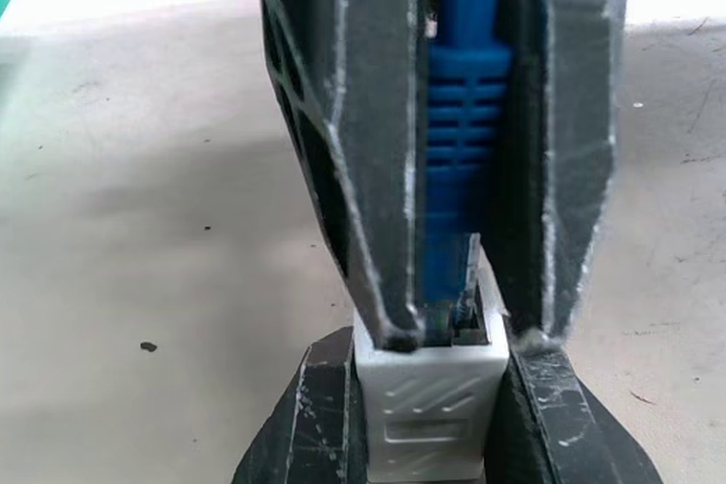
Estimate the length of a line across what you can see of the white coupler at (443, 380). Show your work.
Actual size ≈ 1.9 cm
Edge pixels: (362, 390), (502, 374)
Size in the image = √((502 − 362)² + (390 − 374)²) = 141 px
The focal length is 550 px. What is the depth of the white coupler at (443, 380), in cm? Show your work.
Distance = focal length × actual size ÷ size in the image = 550 × 1.9 ÷ 141 = 7.4 cm
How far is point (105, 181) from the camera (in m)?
0.150
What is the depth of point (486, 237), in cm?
6.5
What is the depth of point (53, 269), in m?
0.127
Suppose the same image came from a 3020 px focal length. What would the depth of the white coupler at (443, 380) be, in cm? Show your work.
Distance = focal length × actual size ÷ size in the image = 3020 × 1.9 ÷ 141 = 40.7 cm
